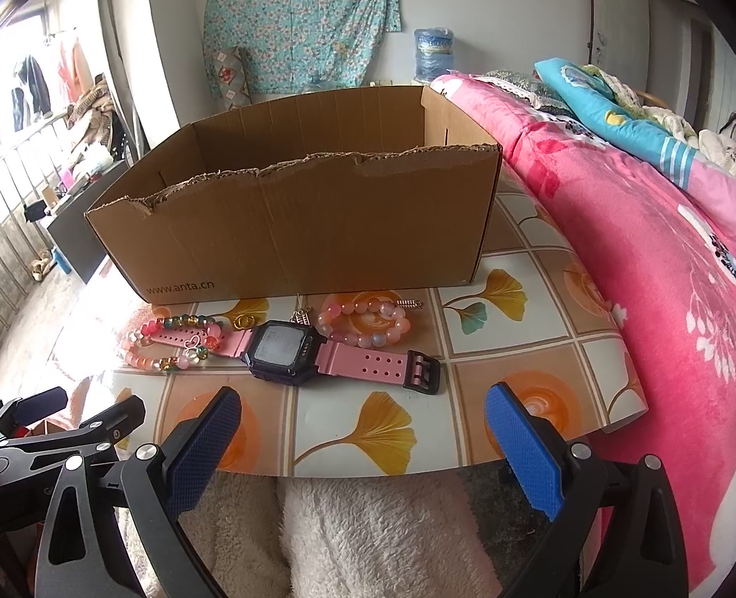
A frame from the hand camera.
Q1. Need depth of the point at (546,448) from the camera. Answer in millimetres.
A1. Approx. 67 mm.

Q2. please estimate depth for the point at (322,188)
Answer in millimetres.
A2. Approx. 160 mm.

Q3. How distant is the point at (234,133) from the point at (322,188)? Answer in millimetres.
A3. Approx. 270 mm.

